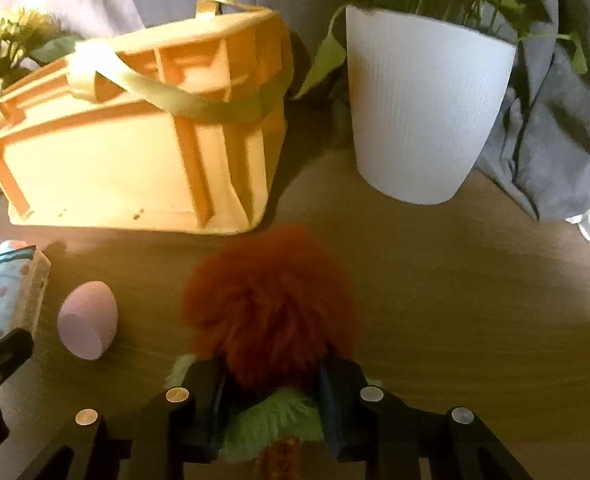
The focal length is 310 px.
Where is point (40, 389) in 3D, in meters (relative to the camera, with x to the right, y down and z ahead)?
(-0.163, 0.095, 0.130)

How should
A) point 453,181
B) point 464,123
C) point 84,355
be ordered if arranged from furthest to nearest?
point 453,181 → point 464,123 → point 84,355

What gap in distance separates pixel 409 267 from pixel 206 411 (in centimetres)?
17.3

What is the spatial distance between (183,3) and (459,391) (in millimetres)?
454

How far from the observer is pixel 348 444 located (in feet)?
0.206

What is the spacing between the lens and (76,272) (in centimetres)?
19.6

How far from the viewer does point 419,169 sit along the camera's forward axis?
0.228 m

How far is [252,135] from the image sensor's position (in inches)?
7.65

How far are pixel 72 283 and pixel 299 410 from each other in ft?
0.661

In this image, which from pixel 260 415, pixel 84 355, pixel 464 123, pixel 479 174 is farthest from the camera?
pixel 479 174

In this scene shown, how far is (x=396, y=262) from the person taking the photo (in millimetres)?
209

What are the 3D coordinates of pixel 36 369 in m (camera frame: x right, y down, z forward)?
(-0.173, 0.086, 0.139)

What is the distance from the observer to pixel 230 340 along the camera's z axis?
0.097 meters

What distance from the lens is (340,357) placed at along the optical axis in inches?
3.81

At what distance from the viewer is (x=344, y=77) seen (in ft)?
1.089

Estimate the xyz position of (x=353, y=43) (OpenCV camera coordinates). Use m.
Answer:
(0.044, -0.138, 0.183)

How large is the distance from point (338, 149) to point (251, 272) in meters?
0.238

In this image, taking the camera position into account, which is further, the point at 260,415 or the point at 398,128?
the point at 398,128

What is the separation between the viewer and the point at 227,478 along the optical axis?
0.112 meters

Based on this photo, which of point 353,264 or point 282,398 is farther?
point 353,264

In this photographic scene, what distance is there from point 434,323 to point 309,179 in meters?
0.164

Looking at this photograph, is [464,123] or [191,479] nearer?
[191,479]

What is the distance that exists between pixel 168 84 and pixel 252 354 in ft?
0.418
